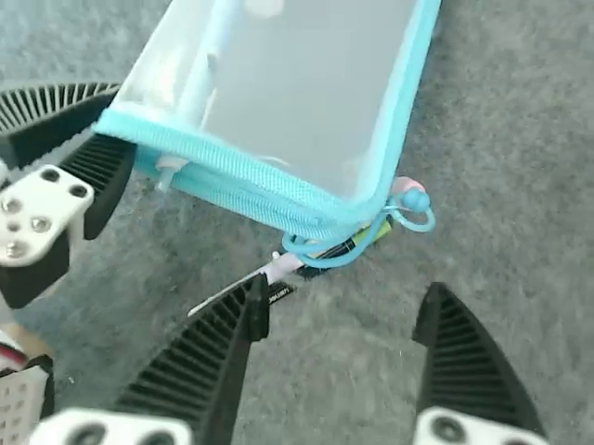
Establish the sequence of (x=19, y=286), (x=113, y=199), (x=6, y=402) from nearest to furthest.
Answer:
(x=19, y=286) < (x=113, y=199) < (x=6, y=402)

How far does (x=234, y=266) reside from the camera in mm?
265

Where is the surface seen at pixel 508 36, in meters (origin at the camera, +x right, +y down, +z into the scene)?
(0.127, -0.117, 0.264)

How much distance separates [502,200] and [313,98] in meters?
0.14

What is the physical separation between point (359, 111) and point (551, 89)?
0.475 feet

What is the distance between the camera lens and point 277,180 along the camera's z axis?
17.4cm

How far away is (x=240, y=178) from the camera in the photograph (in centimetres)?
17.5

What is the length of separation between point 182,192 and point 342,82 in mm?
119

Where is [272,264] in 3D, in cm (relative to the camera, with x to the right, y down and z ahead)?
(-2.1, 2.6, 26.4)

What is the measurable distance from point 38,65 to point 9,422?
0.706ft

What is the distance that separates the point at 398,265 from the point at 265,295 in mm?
164

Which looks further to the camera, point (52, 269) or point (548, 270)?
point (548, 270)

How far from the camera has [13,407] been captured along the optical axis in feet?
0.81

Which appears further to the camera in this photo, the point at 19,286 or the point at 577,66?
the point at 577,66

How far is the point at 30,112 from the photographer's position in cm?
15.8

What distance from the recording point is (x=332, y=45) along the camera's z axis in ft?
0.72

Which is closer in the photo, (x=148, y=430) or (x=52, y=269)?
(x=148, y=430)

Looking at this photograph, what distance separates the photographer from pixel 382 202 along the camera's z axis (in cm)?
19.3

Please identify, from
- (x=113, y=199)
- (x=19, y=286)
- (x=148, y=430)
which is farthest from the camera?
(x=113, y=199)

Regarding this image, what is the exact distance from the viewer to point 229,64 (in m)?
0.21

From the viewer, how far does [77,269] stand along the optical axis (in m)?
0.26

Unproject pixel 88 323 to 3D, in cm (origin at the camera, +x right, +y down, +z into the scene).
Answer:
(-13.7, 6.3, 26.4)

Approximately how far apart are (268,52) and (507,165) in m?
0.17
